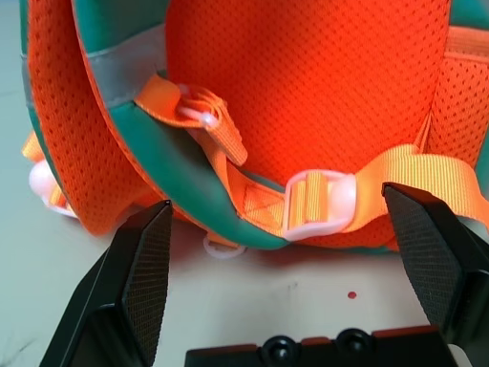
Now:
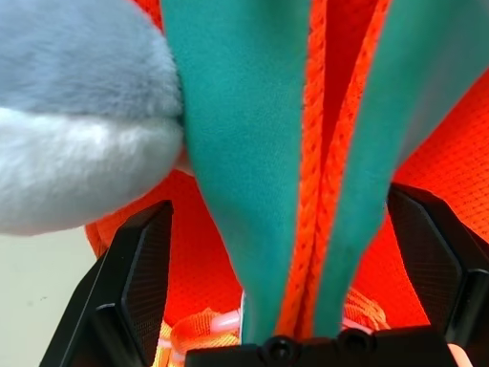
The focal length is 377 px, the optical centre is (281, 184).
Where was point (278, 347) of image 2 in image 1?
on the gripper
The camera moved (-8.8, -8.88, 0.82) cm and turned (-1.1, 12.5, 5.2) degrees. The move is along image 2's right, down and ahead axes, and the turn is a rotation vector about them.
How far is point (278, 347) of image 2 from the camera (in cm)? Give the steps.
In image 1: it moves with the camera, so can't triangulate
Depth by eye ≈ 7.0 cm
